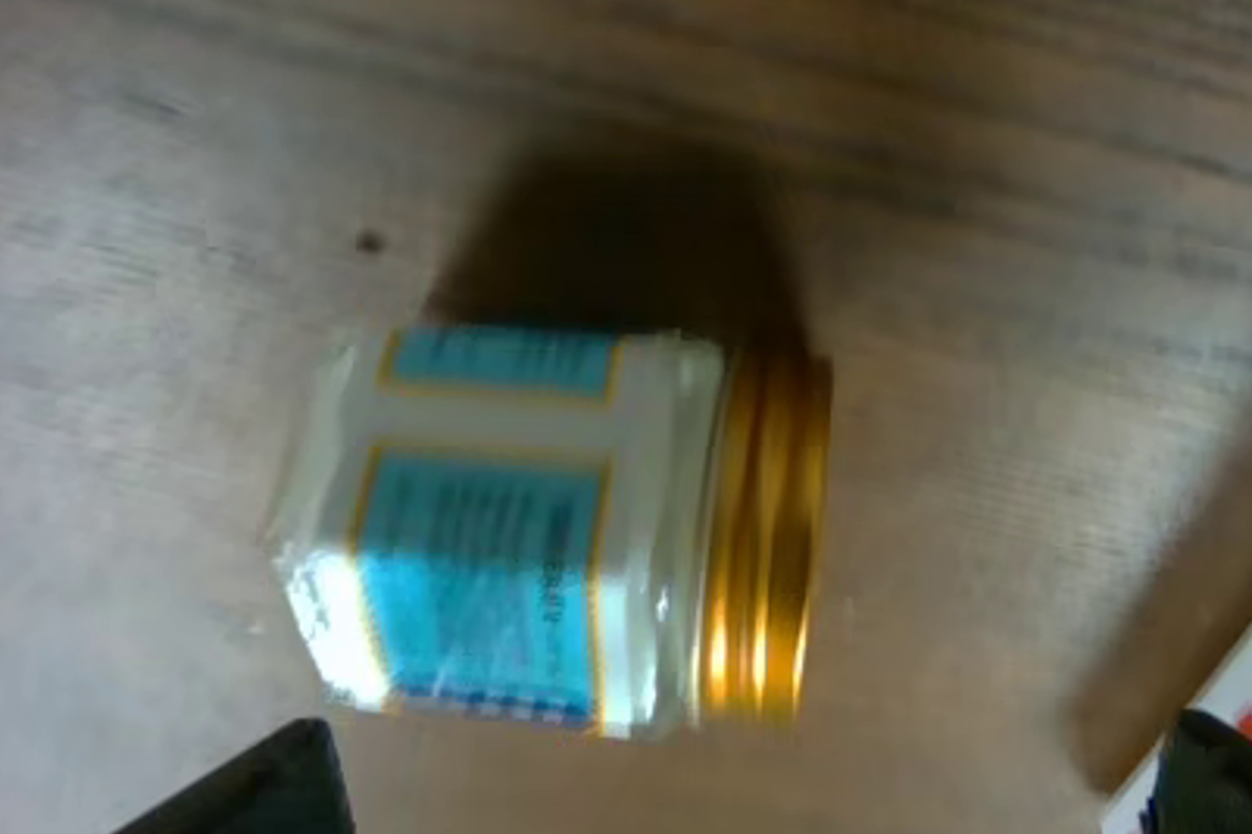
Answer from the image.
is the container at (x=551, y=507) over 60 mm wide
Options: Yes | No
No
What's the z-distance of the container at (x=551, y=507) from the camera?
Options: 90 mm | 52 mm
90 mm
